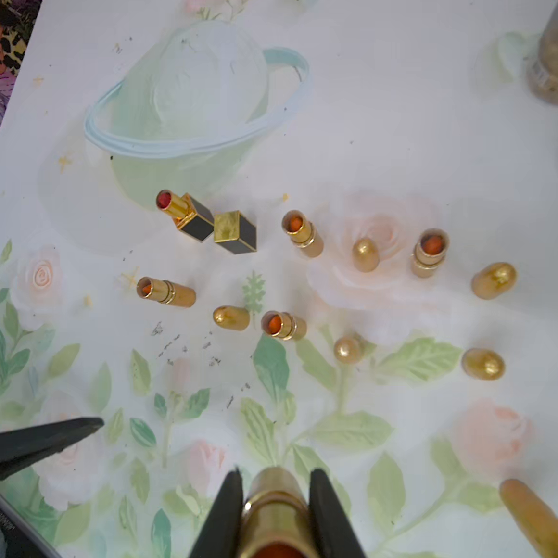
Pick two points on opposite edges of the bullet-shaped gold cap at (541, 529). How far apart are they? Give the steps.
Real span ≈ 1.8 cm
Edge pixels: (529, 541), (556, 516)
Apparent span = sqrt((556 - 529)^2 + (541 - 516)^2) = 37 px
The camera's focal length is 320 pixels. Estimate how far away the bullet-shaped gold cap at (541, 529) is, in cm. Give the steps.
Depth = focal length * real span / apparent span = 320 * 1.8 / 37 = 15.6 cm
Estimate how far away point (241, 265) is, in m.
0.298
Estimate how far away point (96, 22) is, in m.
0.407
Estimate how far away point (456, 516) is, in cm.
22.0
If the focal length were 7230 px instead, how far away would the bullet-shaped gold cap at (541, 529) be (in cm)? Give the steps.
Depth = focal length * real span / apparent span = 7230 * 1.8 / 37 = 351.7 cm
